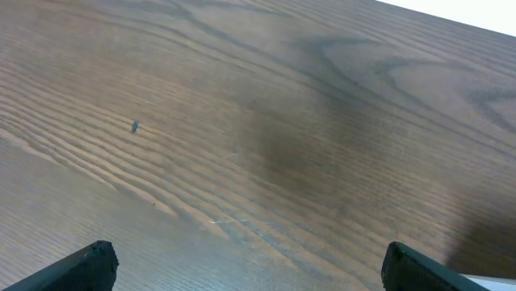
left/right shift for the white strip at column 478, row 17	right 11.2 inches
the white strip at column 478, row 17 approach depth from the jaw tips	12.3 inches
the white strip at column 478, row 17 vertical alignment error from the gripper's centerline, hand camera	up 2.9 inches
